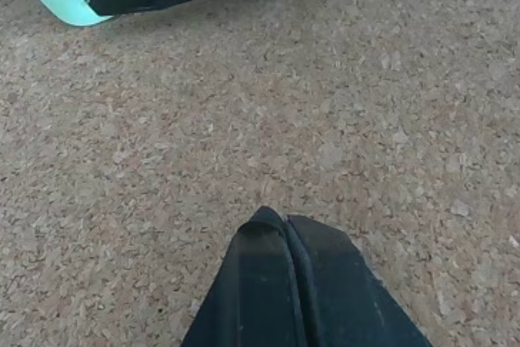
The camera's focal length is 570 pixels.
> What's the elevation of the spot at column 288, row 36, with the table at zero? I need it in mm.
0
